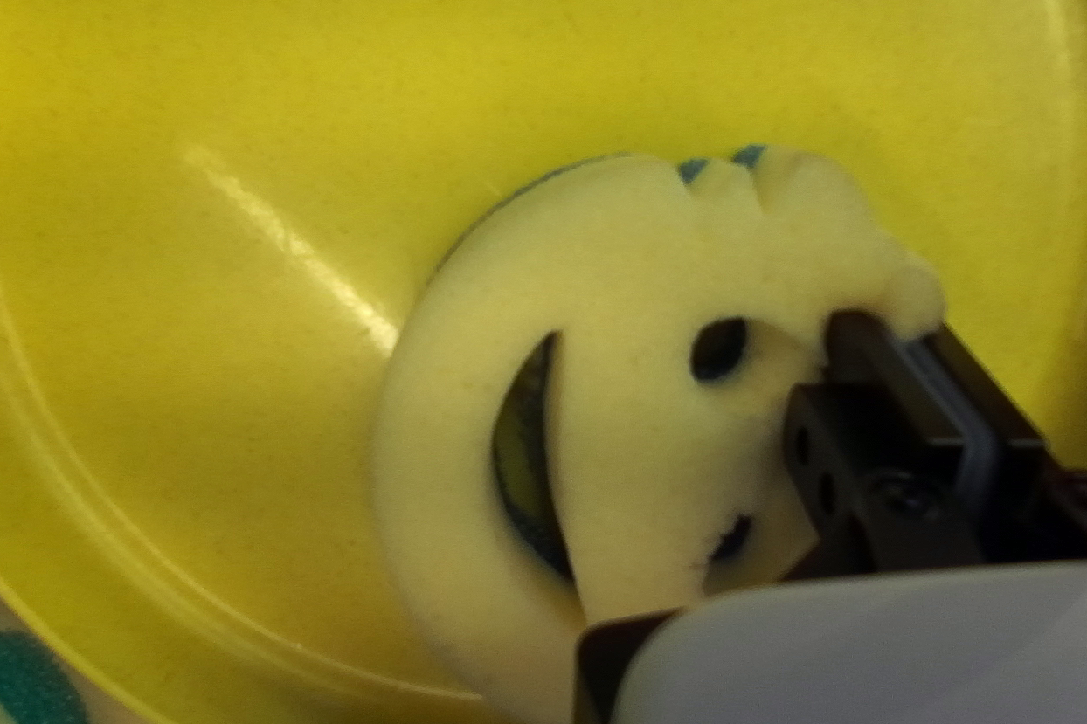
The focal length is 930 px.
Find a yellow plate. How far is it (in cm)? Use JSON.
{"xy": [180, 107], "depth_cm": 18.2}
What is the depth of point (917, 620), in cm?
7.5
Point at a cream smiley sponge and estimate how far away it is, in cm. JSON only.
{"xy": [611, 343], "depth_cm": 15.8}
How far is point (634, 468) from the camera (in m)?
0.163
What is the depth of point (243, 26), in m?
0.177
